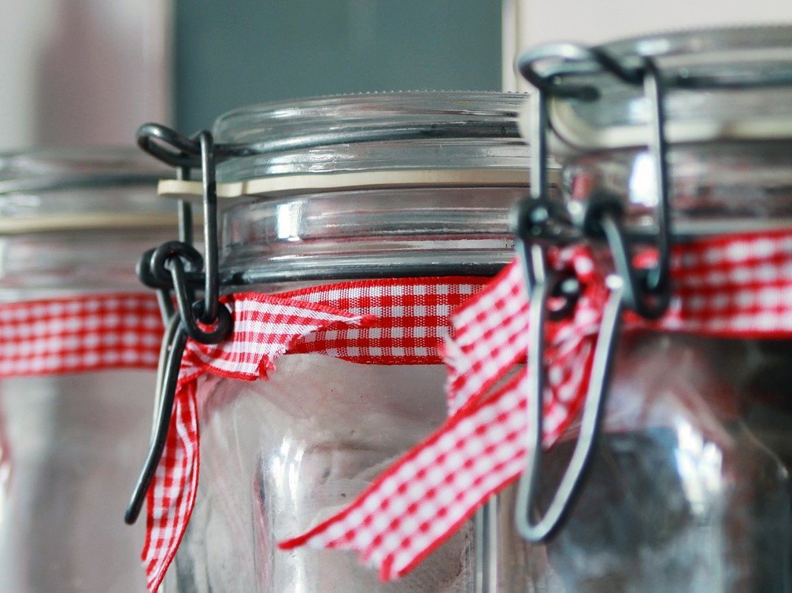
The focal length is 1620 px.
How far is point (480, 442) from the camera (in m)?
0.317
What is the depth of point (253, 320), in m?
0.367
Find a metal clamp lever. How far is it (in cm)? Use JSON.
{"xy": [179, 283], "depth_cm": 36.9}
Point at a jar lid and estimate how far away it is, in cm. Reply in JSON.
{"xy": [368, 143], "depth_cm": 36.8}
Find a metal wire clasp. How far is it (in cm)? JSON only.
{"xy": [568, 230], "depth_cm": 30.9}
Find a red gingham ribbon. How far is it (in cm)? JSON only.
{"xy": [284, 332], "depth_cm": 35.6}
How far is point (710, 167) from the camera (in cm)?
30.5
